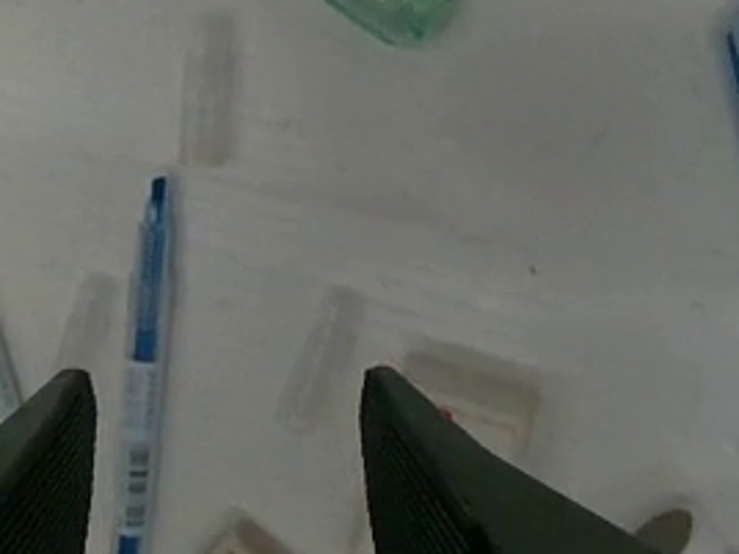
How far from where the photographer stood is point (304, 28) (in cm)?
23.3

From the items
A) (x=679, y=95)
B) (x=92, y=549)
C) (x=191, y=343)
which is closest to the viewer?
(x=679, y=95)

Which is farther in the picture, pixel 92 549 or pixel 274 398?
pixel 92 549

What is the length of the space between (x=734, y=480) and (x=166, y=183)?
14.1 cm

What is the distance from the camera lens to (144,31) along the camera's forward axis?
0.787ft

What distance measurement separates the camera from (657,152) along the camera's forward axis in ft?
0.747

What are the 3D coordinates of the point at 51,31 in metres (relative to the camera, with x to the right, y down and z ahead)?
(-0.074, -0.057, 0.244)

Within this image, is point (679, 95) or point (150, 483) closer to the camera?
point (679, 95)

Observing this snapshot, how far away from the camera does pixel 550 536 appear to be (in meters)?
0.090

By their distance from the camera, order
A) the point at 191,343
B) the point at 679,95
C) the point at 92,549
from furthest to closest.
the point at 92,549
the point at 191,343
the point at 679,95

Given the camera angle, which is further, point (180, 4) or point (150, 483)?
point (150, 483)

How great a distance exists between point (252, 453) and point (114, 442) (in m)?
0.036

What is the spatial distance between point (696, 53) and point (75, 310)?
152 mm

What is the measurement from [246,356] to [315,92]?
6.6 centimetres

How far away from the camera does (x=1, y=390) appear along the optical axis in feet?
0.893

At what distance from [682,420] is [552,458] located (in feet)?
0.095

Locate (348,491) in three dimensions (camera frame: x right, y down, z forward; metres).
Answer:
(-0.006, 0.051, 0.263)

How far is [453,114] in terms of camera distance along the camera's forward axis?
0.233 meters

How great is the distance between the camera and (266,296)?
253 mm

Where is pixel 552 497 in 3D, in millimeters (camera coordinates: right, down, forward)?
(16, 20, 100)

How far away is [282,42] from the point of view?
0.771 feet

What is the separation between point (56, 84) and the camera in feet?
0.812

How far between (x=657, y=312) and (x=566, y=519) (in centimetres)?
14.9
